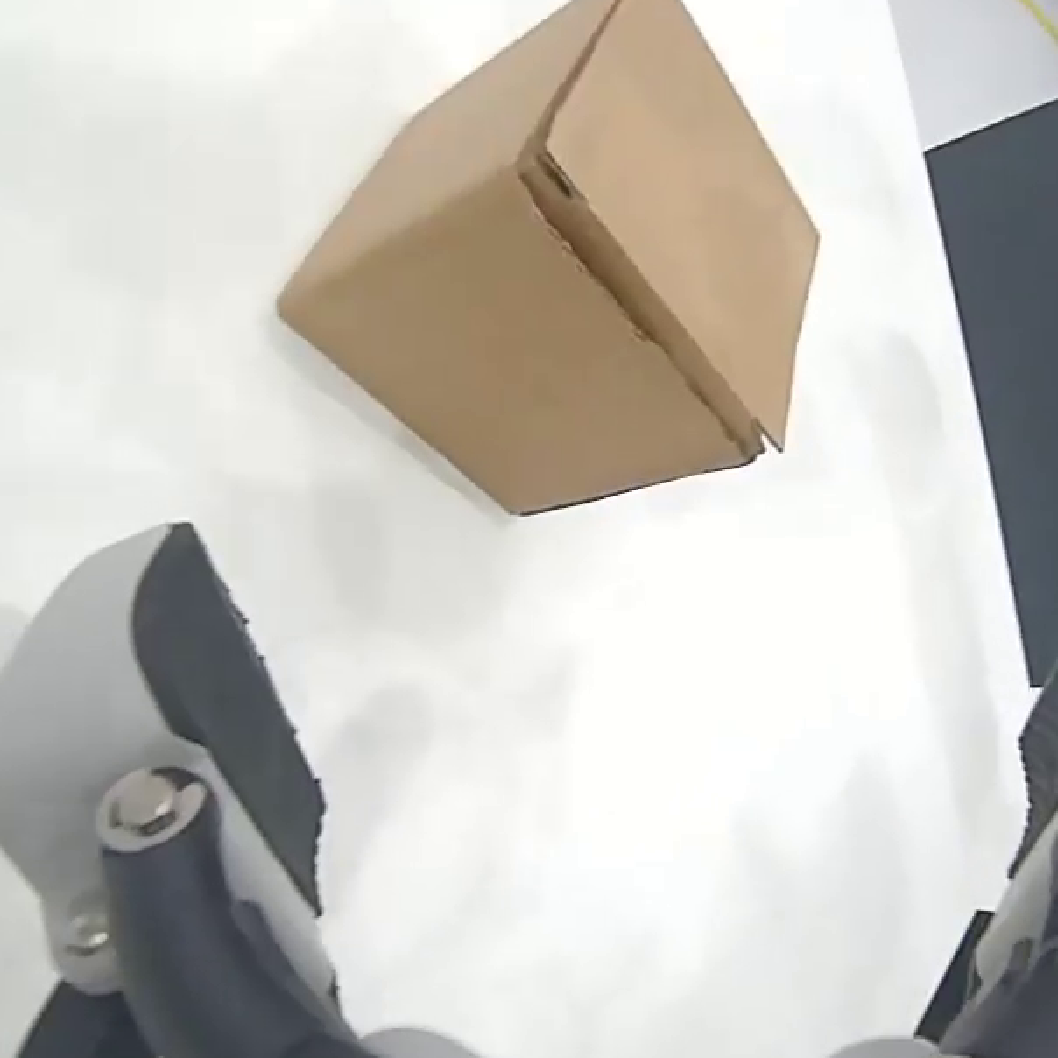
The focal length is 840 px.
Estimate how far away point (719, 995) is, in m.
0.285
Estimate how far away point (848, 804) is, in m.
0.373
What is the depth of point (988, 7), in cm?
361.3
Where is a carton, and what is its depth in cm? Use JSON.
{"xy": [566, 260], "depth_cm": 15.3}
